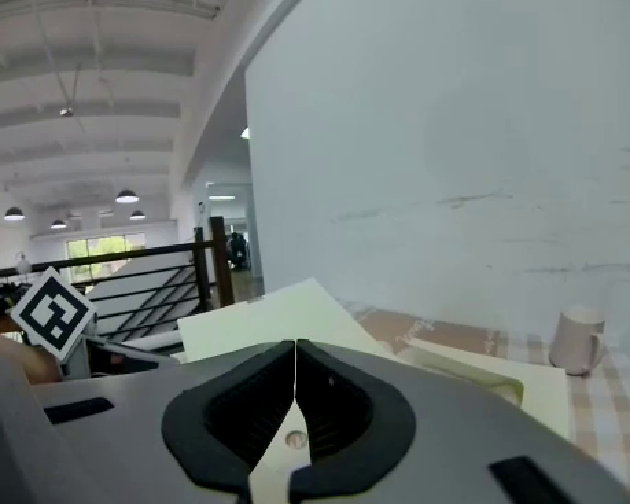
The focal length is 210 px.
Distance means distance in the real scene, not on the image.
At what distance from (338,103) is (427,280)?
0.601 m

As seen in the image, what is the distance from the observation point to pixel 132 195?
394.9 cm

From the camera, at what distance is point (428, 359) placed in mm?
304

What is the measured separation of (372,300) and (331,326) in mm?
262

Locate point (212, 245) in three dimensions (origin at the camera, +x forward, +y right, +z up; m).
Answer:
(2.070, -1.107, 0.068)

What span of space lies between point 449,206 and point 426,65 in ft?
1.163

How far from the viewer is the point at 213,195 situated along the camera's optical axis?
4349 mm

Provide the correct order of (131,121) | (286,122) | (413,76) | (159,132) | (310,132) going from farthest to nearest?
(159,132), (131,121), (286,122), (310,132), (413,76)

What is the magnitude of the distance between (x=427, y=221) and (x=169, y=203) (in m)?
5.786

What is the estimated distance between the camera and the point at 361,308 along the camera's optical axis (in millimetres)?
632

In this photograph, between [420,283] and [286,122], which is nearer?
[420,283]

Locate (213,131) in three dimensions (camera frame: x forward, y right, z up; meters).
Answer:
(1.788, -1.030, 1.251)

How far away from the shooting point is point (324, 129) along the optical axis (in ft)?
2.165

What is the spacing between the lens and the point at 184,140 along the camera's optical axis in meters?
2.669

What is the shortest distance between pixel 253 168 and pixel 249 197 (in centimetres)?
409.2

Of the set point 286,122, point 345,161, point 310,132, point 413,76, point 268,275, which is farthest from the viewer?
point 268,275

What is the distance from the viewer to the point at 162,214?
14.652ft

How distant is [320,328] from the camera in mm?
391

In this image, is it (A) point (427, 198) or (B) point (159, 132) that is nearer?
(A) point (427, 198)

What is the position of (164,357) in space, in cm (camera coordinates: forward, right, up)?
(19.8, -17.8, -13.1)

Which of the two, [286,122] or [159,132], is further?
[159,132]

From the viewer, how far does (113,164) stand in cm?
342.1

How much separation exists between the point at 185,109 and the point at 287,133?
314.8 cm
